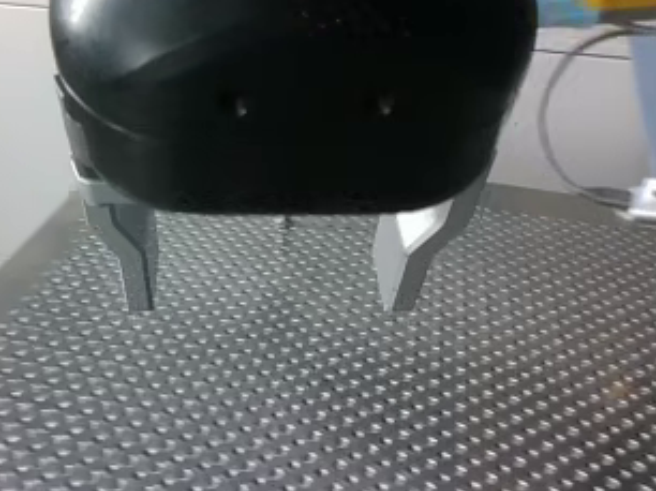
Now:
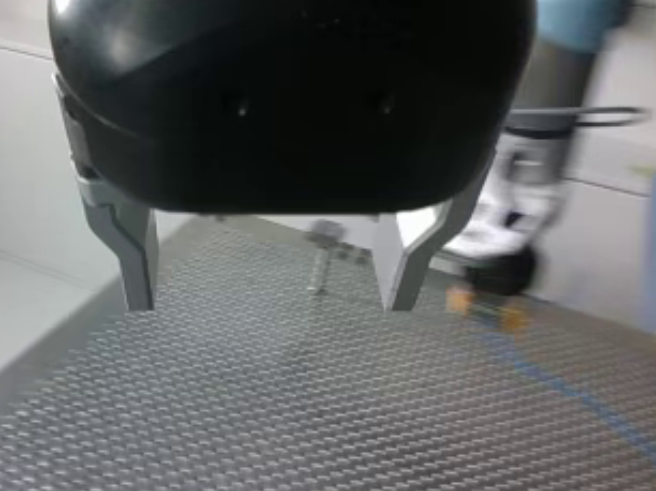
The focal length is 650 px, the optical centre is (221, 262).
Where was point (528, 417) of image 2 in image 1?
[585, 340]
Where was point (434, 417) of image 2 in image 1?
[471, 362]
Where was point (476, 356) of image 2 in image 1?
[500, 272]
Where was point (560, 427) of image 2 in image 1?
[628, 346]
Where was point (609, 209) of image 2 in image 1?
[593, 75]
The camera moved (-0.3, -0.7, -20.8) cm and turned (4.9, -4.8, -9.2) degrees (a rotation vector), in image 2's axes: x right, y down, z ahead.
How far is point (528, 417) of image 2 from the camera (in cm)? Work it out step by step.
Same point in image 1: (585, 340)
Lens distortion: small
With the camera's turn undone = (585, 340) rotated by (-4.9, 4.8, 9.2) degrees = (644, 469)
Parallax in x = 644 - 528 = 116 px
Pixels from centre = 644 - 221 = 423 px
Depth = (focal length * move right - pixels from centre * move ahead) / parallax = (650 * (-0.3) - 423 * (-20.8)) / 116 = (-195 - (-8798.4)) / 116 = 8603.4 / 116 = 74.2 cm
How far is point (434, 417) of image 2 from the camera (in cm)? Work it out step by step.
Same point in image 1: (471, 362)
Lens distortion: small
With the camera's turn undone = (471, 362) rotated by (-4.9, 4.8, 9.2) degrees = (516, 470)
Parallax in x = 516 - 434 = 82 px
Pixels from centre = 516 - 221 = 295 px
Depth = (focal length * move right - pixels from centre * move ahead) / parallax = (650 * (-0.3) - 295 * (-20.8)) / 82 = (-195 - (-6136)) / 82 = 5941 / 82 = 72.5 cm
